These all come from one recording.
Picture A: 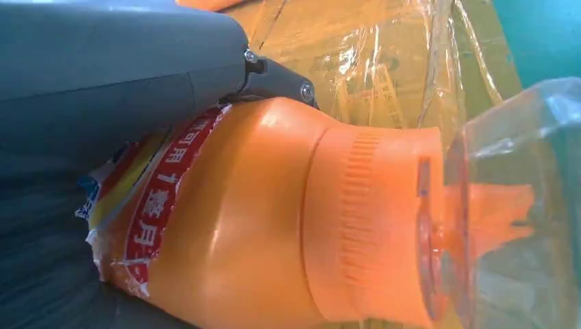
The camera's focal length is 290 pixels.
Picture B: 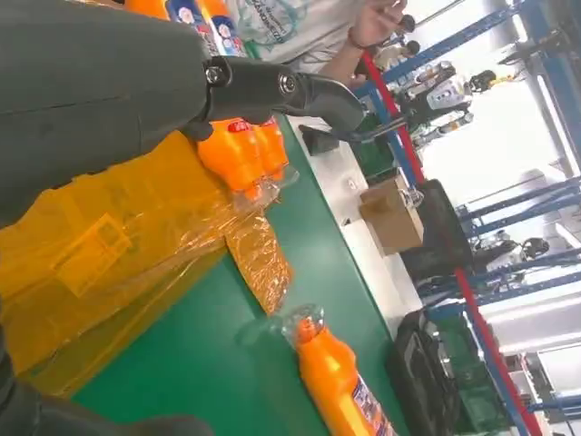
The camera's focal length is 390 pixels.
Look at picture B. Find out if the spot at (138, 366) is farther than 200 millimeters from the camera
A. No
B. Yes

B. Yes

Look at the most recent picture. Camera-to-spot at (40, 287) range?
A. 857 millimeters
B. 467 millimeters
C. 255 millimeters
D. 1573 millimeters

C. 255 millimeters

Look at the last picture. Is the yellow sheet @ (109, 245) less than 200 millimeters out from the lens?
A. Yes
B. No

B. No

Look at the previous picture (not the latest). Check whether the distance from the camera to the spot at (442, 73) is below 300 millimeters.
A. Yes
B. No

A. Yes

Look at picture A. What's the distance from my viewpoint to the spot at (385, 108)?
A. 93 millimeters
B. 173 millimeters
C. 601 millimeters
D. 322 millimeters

B. 173 millimeters

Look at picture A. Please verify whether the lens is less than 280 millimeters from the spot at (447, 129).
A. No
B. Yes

B. Yes

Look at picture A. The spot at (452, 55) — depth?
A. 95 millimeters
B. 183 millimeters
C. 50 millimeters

B. 183 millimeters

